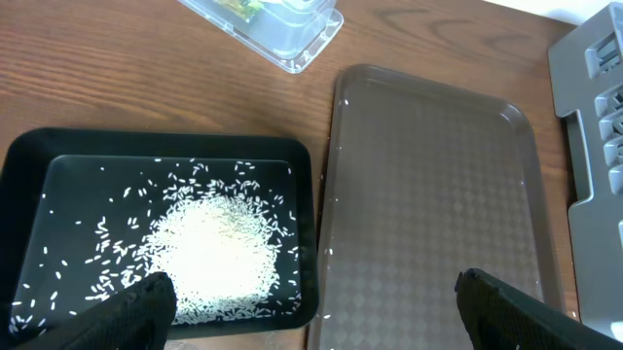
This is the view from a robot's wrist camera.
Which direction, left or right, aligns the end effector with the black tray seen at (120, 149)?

left

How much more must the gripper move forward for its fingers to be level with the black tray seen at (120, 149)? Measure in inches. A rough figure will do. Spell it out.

nine inches

